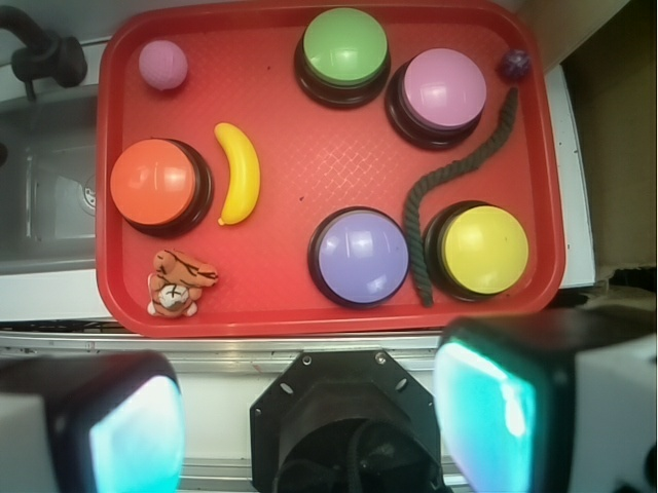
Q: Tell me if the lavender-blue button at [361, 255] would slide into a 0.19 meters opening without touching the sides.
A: Yep.
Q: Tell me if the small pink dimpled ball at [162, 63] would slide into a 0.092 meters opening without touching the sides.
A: Yep.
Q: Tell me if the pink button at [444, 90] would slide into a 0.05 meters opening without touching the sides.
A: Nope.
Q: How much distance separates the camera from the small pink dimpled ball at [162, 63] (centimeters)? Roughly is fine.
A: About 28 centimeters.
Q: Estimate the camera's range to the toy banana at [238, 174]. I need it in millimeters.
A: About 284 millimeters.
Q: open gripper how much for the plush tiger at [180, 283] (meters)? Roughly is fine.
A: About 0.05 meters.
